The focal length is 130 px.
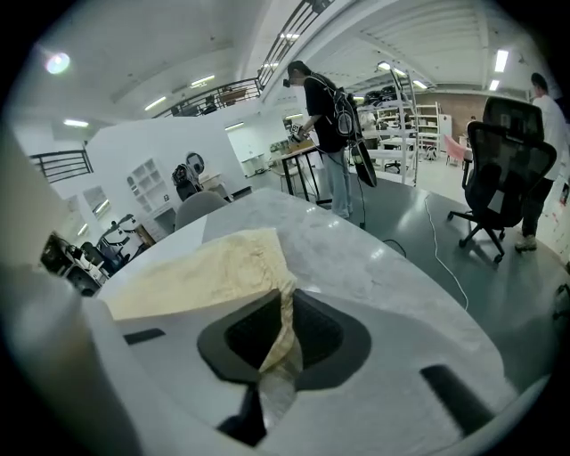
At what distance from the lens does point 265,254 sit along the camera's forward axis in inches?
6.47

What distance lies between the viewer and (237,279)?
0.151 metres

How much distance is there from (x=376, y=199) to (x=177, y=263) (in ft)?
6.316

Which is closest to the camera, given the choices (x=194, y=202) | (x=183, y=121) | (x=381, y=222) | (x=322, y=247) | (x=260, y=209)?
(x=322, y=247)

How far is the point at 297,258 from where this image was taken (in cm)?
17.2

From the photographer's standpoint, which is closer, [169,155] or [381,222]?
[381,222]

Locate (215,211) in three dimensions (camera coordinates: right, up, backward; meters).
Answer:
(-0.252, 0.041, -0.450)

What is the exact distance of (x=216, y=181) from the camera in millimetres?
2981

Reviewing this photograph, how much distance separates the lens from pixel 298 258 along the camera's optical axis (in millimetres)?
172

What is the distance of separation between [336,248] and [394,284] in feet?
0.260

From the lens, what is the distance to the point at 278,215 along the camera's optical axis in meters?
0.282

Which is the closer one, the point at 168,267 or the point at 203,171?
the point at 168,267

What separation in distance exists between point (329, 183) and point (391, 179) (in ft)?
5.147

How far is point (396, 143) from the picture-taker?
2059 mm

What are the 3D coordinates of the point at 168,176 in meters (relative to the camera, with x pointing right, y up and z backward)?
(-2.995, 1.180, -2.685)

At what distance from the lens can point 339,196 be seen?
1.270 metres

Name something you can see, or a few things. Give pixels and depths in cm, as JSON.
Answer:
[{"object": "person", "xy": [329, 125], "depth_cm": 91.8}]

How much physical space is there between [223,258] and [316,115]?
119.7 centimetres
